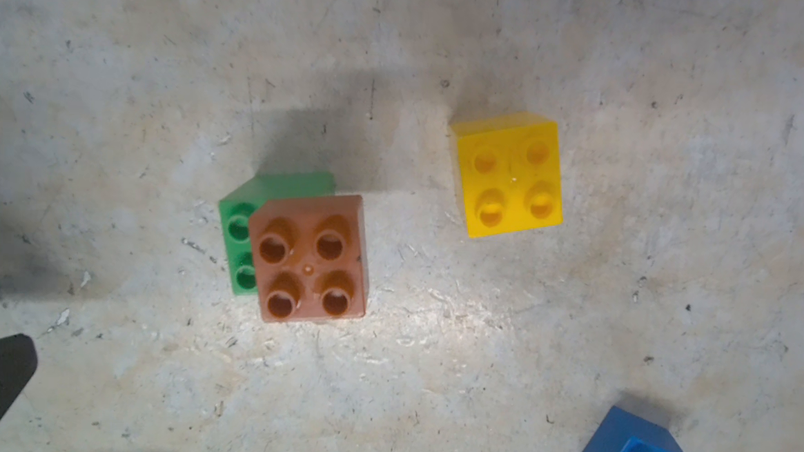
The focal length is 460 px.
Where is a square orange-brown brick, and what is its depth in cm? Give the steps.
Location: (311, 257)
Edge pixels: (303, 198), (313, 320)
Apparent size = √((313 - 303)² + (320 - 198)²) = 122 px
True size ≈ 3.4 cm
Distance = focal length · true size / apparent size = 460 · 3.4 / 122 = 12.8 cm
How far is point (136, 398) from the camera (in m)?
0.216
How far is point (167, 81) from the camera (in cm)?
17.8
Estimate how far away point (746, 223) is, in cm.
19.4
